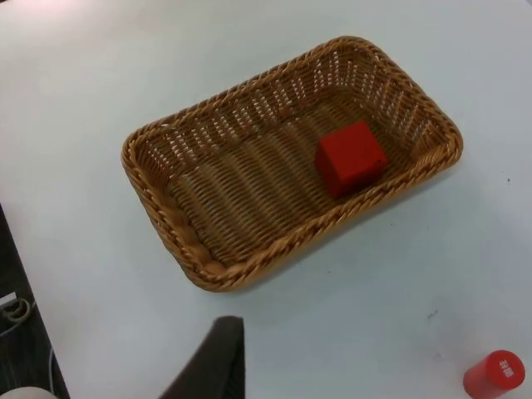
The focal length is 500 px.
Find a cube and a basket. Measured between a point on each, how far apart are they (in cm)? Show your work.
Cube: pixel (351, 156), depth ≈ 48.1 cm
Basket: pixel (167, 212), depth ≈ 46.6 cm
Gap across the image ≈ 17.9 cm
Depth gap = 48.1 − 46.6 = 1.5 cm
Straight-line distance = √(gap across the image² + depth gap²) = √(17.9² + 1.5²) = 18.0 cm
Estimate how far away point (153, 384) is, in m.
0.444
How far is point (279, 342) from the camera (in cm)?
45.9
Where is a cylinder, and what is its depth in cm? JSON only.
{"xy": [495, 373], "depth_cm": 38.2}
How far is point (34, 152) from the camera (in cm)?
57.6
